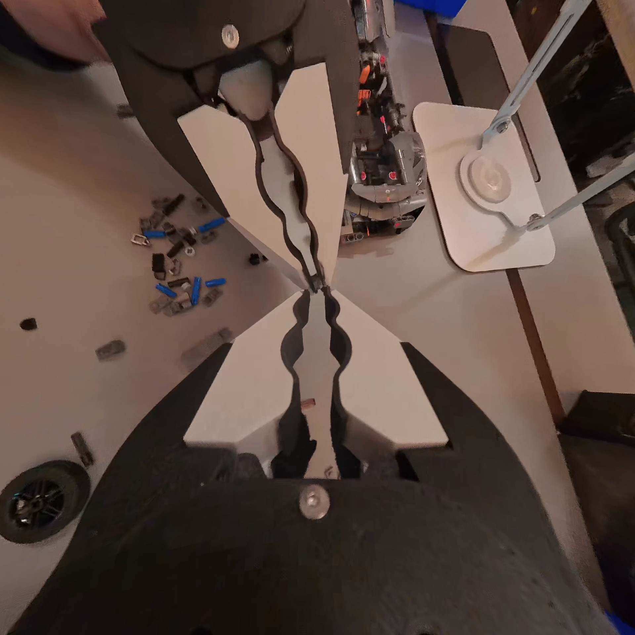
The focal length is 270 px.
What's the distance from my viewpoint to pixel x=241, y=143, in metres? Pixel x=241, y=143 sits about 0.114 metres away.
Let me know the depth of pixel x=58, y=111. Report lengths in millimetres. Maybe 226 millimetres.
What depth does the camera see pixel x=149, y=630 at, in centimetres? Around 3.6 centimetres.
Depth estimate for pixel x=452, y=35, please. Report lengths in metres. Maybe 0.384 metres.
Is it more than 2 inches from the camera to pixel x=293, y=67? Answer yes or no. Yes.
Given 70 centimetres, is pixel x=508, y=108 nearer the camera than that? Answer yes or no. Yes.
